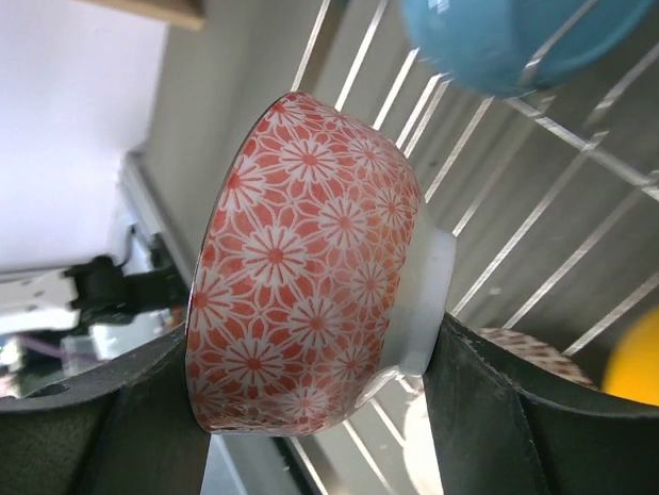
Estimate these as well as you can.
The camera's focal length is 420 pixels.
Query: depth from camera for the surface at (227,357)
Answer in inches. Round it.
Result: approx. 4 in
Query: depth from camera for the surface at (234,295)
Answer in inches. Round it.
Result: approx. 4 in
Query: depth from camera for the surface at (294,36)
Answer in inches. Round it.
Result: approx. 16 in
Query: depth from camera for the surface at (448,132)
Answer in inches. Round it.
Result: approx. 11 in
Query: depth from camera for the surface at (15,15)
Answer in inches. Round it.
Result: approx. 23 in
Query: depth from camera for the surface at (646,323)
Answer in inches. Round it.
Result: approx. 7 in
